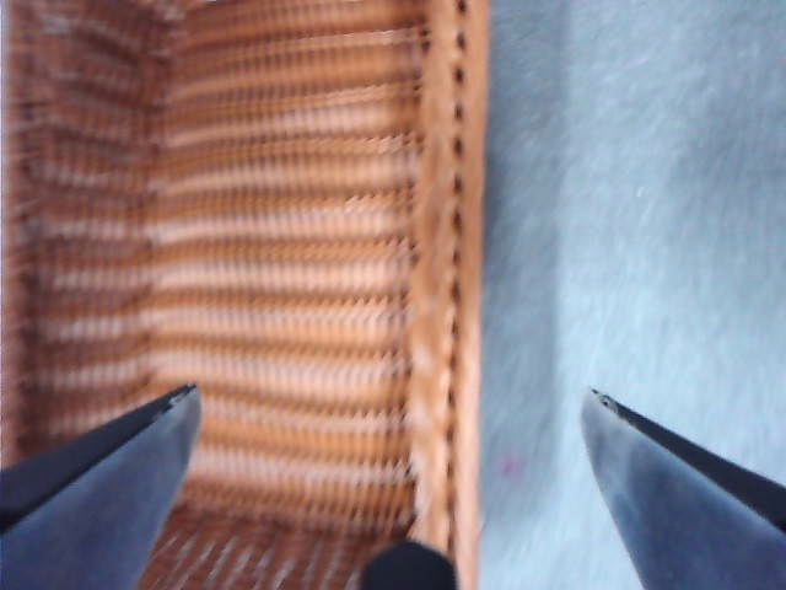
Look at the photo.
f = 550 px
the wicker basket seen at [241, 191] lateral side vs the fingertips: left
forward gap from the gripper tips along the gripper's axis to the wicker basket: 138 millimetres
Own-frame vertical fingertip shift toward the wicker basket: up
